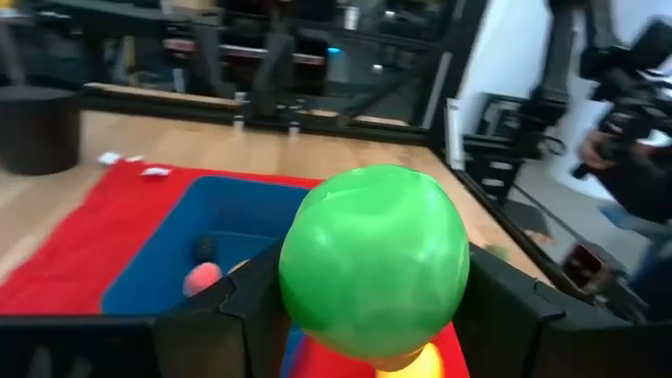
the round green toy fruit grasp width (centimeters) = 4.2
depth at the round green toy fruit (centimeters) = 7.0
